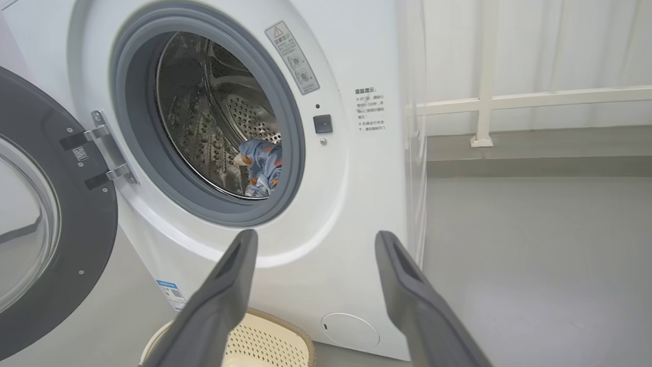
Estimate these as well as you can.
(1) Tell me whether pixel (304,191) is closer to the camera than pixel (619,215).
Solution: yep
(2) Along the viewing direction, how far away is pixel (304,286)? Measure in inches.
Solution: roughly 19.7 in
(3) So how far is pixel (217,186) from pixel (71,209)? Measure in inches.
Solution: roughly 9.5 in
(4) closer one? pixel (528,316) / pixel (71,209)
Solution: pixel (71,209)
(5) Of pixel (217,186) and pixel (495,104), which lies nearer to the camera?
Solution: pixel (217,186)
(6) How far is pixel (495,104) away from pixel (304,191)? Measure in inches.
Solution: roughly 34.5 in
